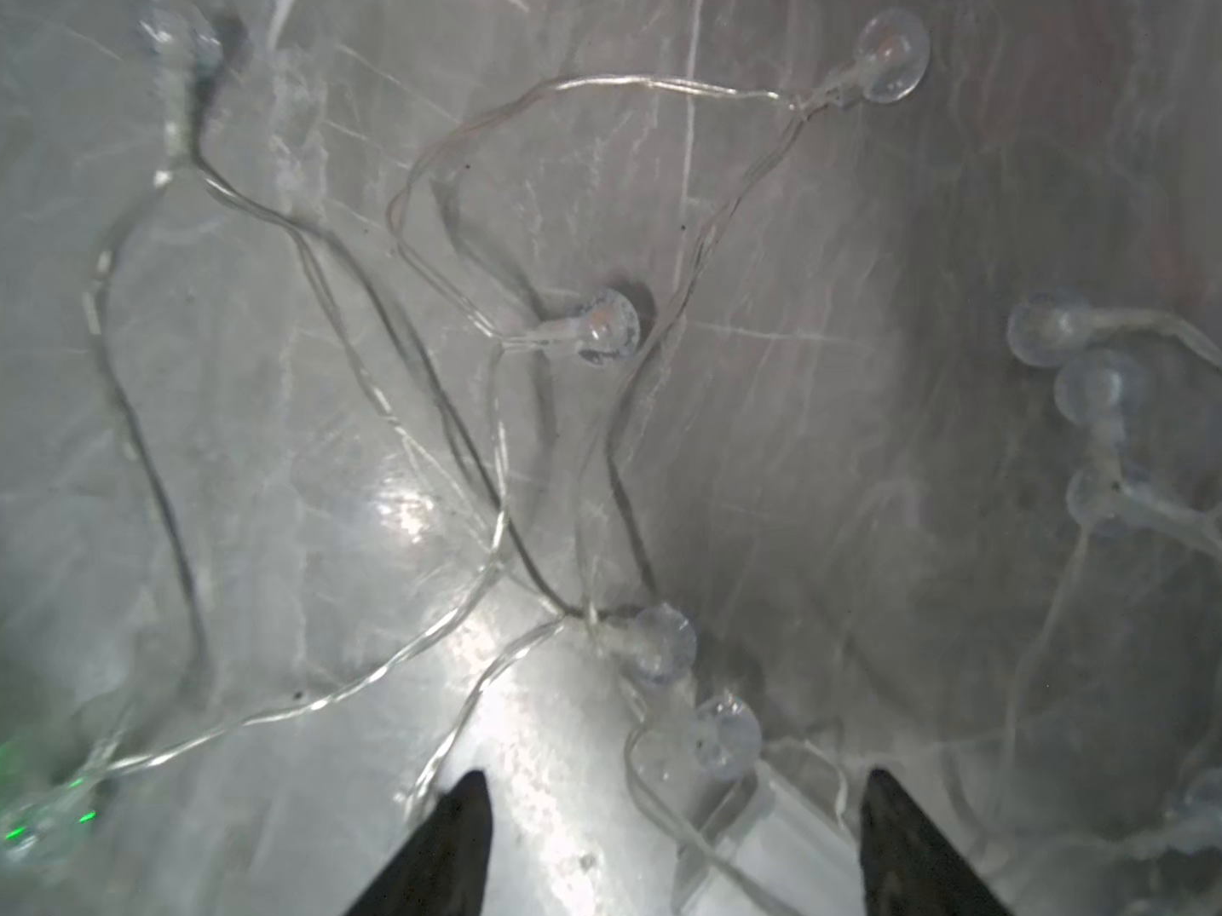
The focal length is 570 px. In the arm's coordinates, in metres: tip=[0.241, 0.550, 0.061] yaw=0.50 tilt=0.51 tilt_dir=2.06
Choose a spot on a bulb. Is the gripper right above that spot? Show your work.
Bulb: at (721, 733)
Going straight down, the gripper lands at: (661, 710)
Error right in the image ≈ 0.014 m
Error up in the image ≈ -0.005 m
Image right, in the arm's axes = (cos(yaw), sin(yaw)) = (cos(0.50), sin(0.50)) = (0.878, 0.479)
Image up, in the arm's axes = (-sin(yaw), cos(yaw)) = (-0.479, 0.878)
Move = error right × image right + error up × image up = 0.014 × (0.878, 0.479) + (-0.005) × (-0.479, 0.878) = (0.015, 0.002) m
Target = tip + move = (0.241, 0.550) + (0.015, 0.002) = (0.256, 0.552) m
Distance to move = √(0.015² + 0.002²) = 0.015 m
Lined up (within 0.02 m)? 0.015 < 0.02, so yes
